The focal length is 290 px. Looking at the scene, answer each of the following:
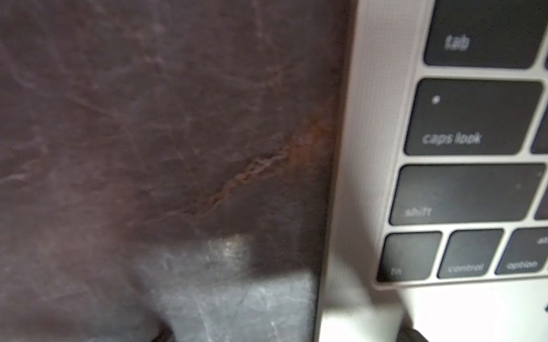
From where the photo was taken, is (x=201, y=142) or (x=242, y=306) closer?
(x=201, y=142)

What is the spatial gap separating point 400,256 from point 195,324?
2.65 inches

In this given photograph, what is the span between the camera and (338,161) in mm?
67

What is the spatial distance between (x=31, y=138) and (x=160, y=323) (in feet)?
0.199

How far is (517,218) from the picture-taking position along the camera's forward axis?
0.252ft

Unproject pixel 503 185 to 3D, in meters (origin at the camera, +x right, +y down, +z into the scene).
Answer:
(0.060, 0.004, 0.072)

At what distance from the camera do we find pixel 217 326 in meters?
0.094

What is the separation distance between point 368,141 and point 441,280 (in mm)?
51

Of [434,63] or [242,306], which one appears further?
[242,306]

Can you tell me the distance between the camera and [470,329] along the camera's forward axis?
9.3 cm

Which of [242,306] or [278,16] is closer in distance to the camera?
[278,16]

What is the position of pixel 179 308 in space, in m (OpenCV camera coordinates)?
(-0.029, 0.040, 0.090)

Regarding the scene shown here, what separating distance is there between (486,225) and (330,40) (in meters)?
0.064

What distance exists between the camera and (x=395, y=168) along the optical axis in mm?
68

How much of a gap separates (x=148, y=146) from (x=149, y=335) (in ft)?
0.200

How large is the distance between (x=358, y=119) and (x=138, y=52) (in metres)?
0.048

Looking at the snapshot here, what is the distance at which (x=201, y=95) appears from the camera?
6.7cm

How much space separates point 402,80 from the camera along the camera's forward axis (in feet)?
0.199

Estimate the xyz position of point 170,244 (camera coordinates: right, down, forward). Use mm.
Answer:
(-29, 19, 81)

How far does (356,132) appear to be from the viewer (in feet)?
0.210

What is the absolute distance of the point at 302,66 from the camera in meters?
0.066
